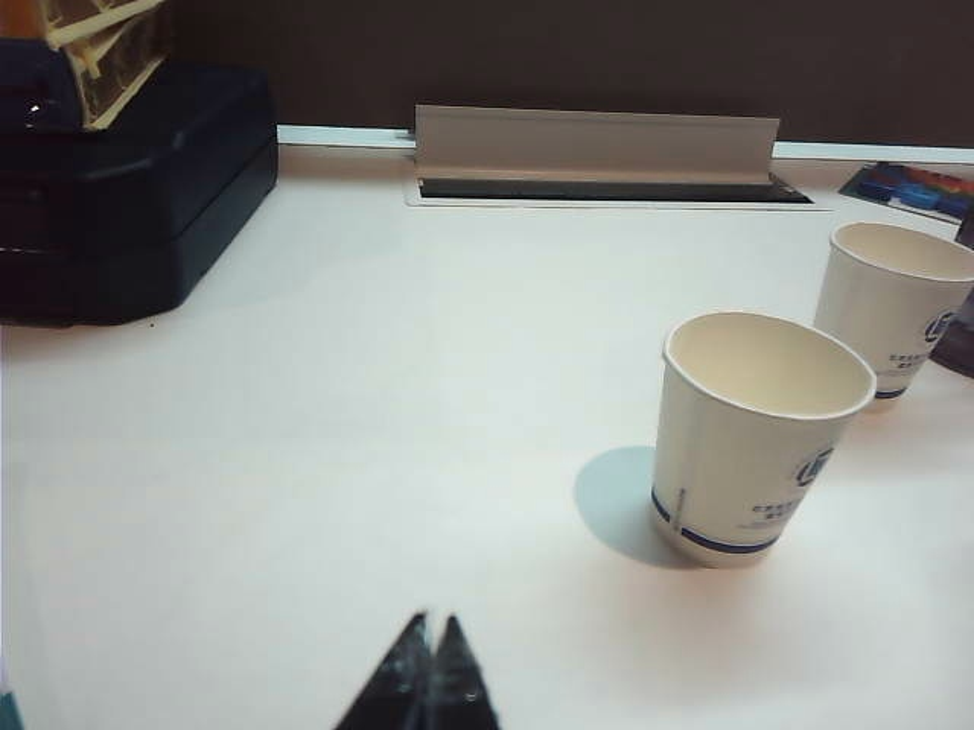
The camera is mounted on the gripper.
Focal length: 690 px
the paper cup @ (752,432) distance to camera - 23.4 centimeters.
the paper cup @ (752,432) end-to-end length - 10.2 centimeters.
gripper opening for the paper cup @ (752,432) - 6.6 centimeters.
